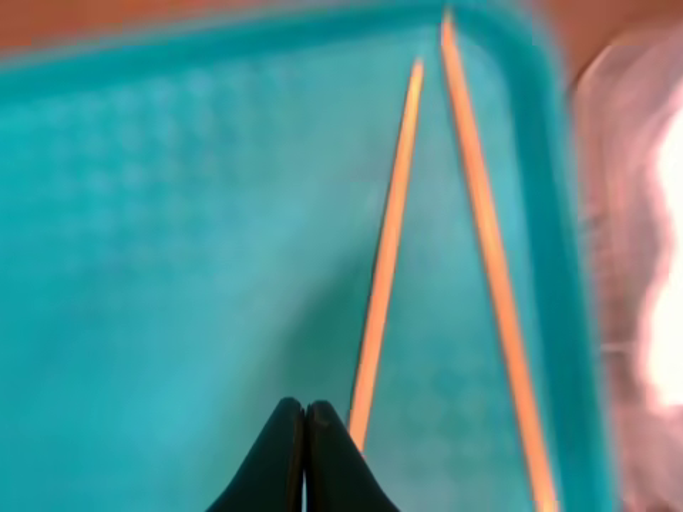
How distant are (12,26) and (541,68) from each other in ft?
0.769

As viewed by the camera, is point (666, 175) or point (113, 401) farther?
point (113, 401)

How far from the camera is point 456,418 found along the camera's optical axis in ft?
0.629

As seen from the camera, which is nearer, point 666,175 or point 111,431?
point 666,175

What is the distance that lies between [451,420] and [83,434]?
0.162 metres

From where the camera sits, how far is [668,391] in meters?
0.178

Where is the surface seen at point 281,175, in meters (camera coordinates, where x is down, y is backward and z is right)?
(-0.034, -0.195, -0.026)

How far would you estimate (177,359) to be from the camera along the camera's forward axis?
19.7 centimetres

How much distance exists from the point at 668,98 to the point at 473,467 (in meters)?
0.156

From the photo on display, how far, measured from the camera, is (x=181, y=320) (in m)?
0.197

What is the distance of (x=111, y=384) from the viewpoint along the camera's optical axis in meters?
0.198

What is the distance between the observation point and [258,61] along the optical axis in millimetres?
194

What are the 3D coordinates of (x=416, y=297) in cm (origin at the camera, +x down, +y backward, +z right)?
(1.7, -19.3, 3.0)

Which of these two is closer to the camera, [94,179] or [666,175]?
[666,175]

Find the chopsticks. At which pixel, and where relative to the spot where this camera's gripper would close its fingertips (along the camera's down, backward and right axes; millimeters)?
[383,256], offset (-34, -97, 25)

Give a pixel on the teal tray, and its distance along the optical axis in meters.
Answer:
(106, 285), 0.198 meters

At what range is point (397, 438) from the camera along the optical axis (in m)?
0.193

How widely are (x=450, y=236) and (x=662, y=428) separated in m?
0.107

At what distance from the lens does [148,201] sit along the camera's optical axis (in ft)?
0.648
